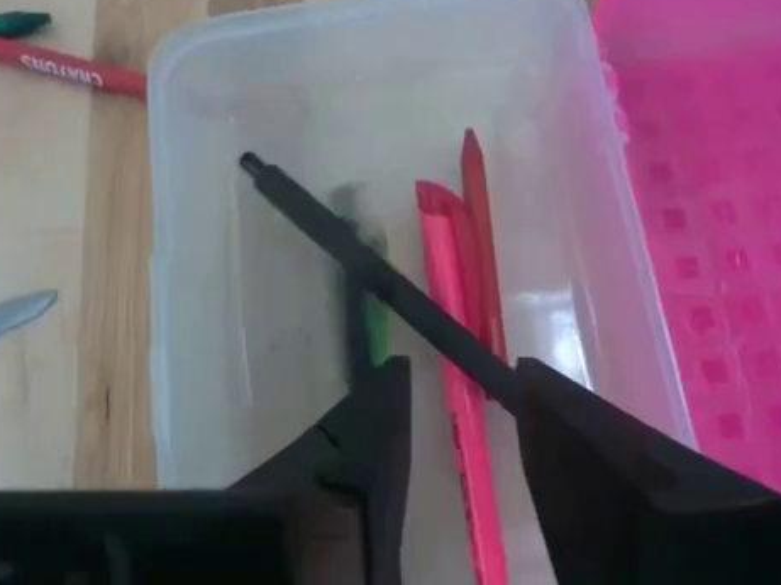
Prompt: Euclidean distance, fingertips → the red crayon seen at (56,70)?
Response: It's 8 inches.

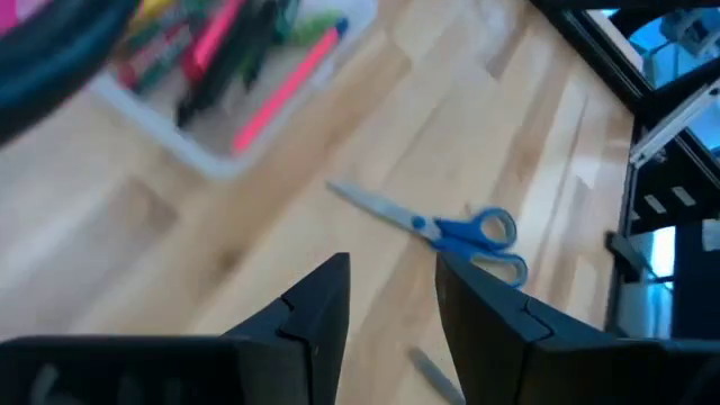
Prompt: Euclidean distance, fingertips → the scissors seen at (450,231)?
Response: It's 8 inches.

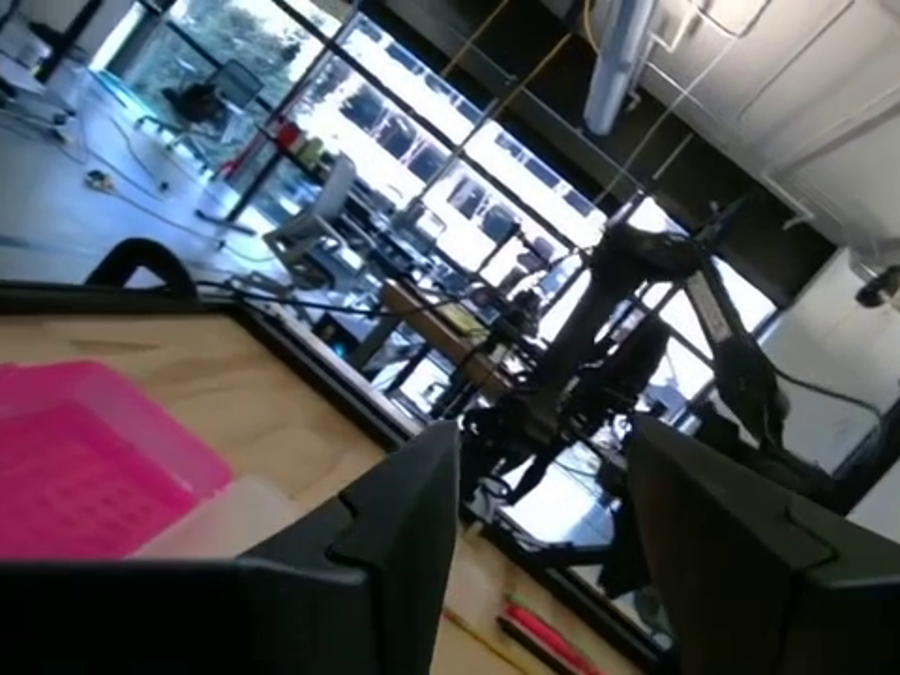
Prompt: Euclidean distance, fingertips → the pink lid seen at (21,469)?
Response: It's 14 inches.

